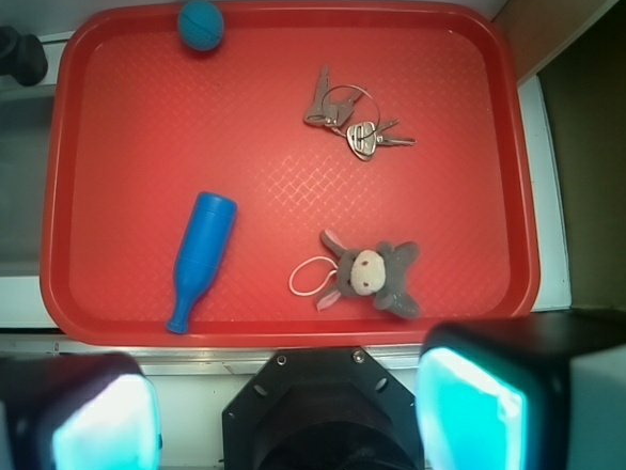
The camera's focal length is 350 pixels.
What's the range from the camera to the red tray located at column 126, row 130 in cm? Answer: 29.8 cm
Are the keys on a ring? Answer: Yes, a metal ring.
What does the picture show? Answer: A red tray holds a blue bottle-shaped object, a small teal ball, a bunch of keys and a grey plush animal with a loop.
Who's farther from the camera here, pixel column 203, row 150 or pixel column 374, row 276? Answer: pixel column 203, row 150
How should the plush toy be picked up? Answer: Grip it gently around its soft body, keeping the loop from snagging.
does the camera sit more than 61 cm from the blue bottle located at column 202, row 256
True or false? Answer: false
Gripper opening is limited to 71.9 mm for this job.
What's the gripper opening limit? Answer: The gripper opening is limited to 71.9 mm.
